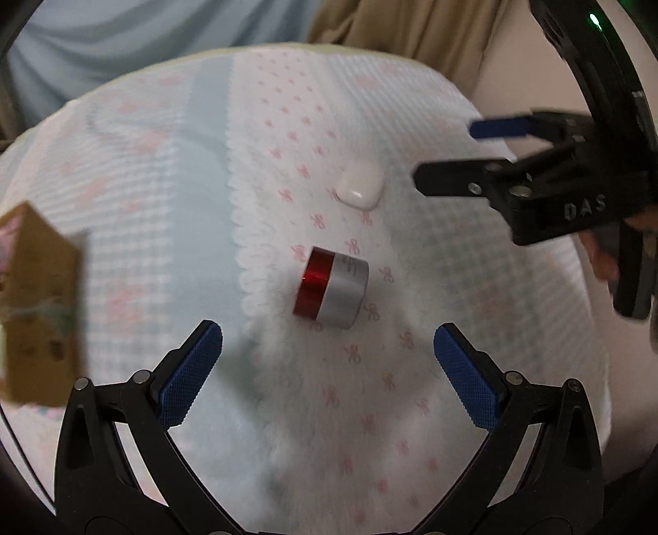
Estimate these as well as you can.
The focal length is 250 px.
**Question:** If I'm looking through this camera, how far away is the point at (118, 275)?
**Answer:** 16.2 centimeters.

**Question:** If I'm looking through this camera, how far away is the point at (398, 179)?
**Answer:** 27.2 centimeters.

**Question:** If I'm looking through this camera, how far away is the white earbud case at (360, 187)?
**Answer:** 24.6 centimeters.

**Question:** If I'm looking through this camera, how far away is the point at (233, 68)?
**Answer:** 34.0 centimeters.

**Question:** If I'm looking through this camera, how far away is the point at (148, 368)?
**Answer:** 13.8 centimeters.

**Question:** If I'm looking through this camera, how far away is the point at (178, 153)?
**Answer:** 23.5 centimeters.

